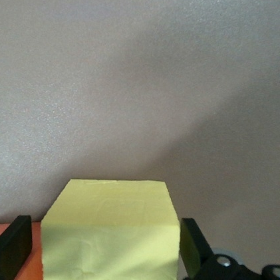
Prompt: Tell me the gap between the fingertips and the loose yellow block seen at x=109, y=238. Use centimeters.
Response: 5.0 cm, roughly.

